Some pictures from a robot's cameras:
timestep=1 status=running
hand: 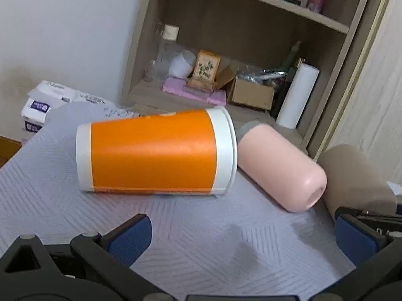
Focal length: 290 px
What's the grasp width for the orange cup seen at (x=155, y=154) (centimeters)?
Looks like 7.0 cm.
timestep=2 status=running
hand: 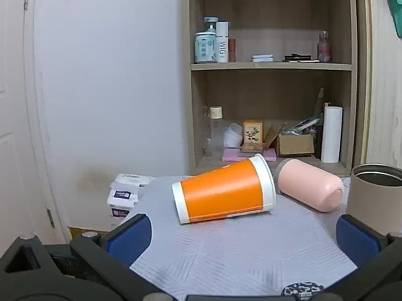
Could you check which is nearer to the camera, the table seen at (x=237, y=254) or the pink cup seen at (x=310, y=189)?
The table is in front.
